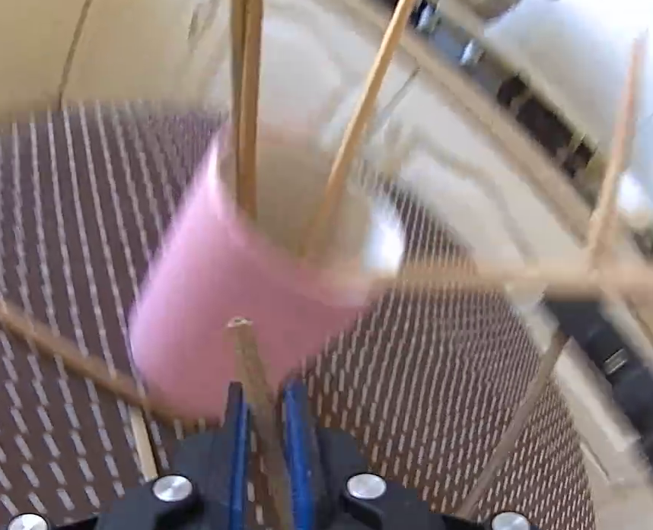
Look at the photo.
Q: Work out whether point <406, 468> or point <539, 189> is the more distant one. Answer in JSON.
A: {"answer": "point <539, 189>"}
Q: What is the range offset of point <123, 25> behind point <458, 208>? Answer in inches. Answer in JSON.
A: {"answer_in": 7.8}
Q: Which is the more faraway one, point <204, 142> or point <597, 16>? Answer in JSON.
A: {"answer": "point <597, 16>"}
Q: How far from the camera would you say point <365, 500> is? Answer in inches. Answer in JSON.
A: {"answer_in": 2.8}
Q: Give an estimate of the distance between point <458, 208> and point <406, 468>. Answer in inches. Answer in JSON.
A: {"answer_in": 22.0}
